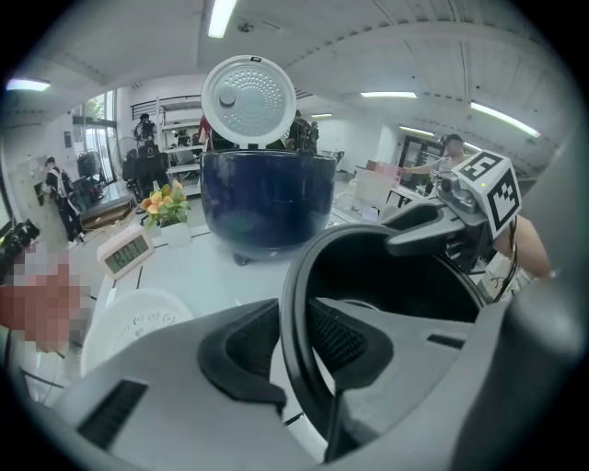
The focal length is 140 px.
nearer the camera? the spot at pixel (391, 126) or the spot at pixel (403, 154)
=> spot at pixel (391, 126)
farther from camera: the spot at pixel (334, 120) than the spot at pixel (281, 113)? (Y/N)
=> Y
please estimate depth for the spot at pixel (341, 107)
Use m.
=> 3.72
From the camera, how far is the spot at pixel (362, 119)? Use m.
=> 3.63
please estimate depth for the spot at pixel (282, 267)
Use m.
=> 0.29
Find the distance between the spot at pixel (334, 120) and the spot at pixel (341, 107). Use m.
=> 0.54
